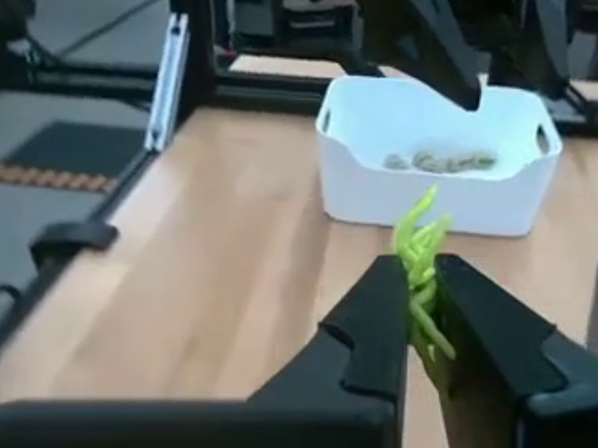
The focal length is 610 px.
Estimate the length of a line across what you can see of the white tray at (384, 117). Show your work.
Actual size ≈ 18.4 cm
Opposite edges: (318, 145), (554, 166)
Size in pixels = sqrt((554 - 318)^2 + (166 - 145)^2) = 237 px
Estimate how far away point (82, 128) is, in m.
2.573
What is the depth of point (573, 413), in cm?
5.0
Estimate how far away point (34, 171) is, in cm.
225.3
